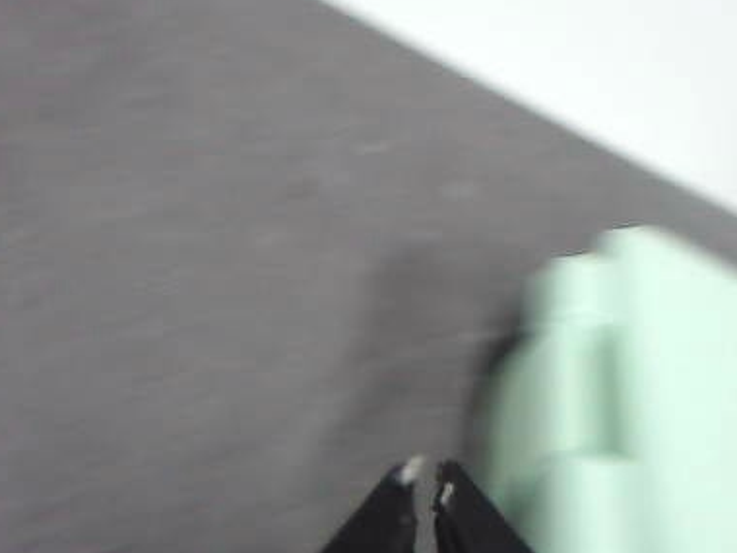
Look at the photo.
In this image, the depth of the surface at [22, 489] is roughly 0.291m.
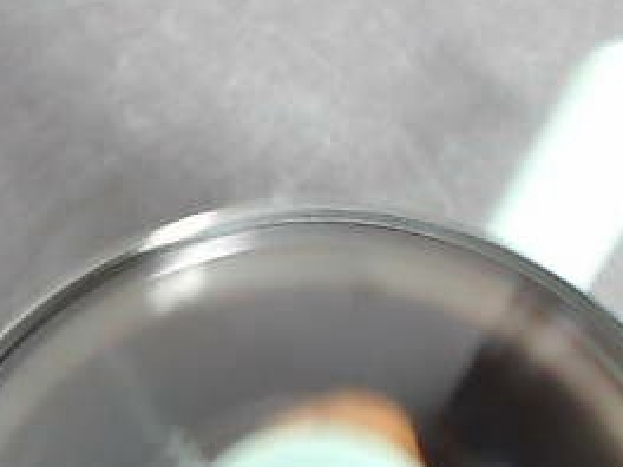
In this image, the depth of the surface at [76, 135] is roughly 0.400m.
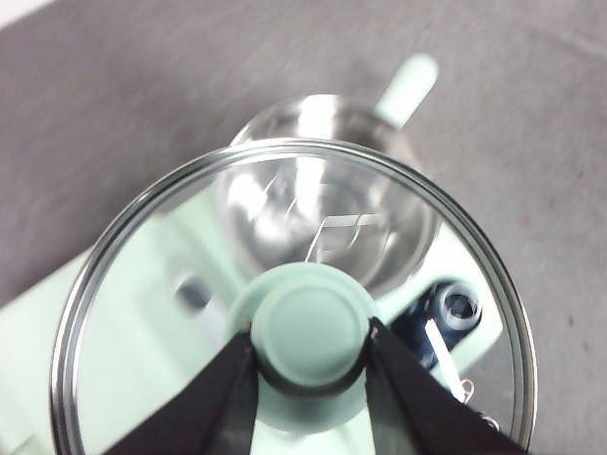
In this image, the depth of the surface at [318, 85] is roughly 0.496m.
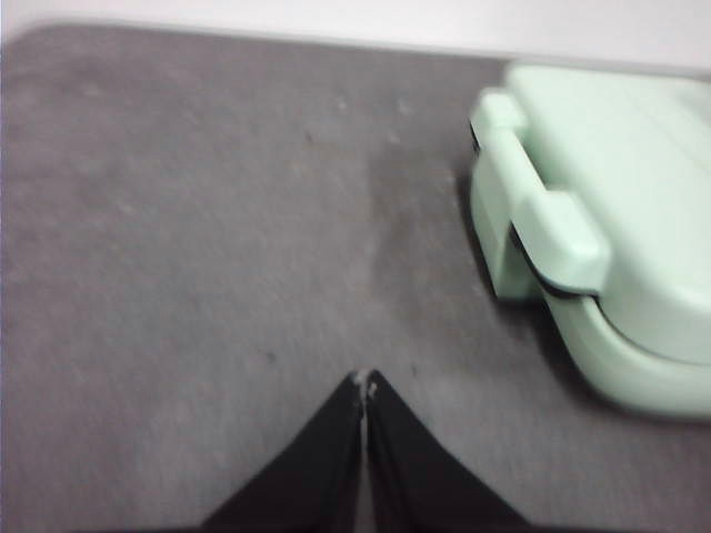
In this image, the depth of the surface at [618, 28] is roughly 0.648m.
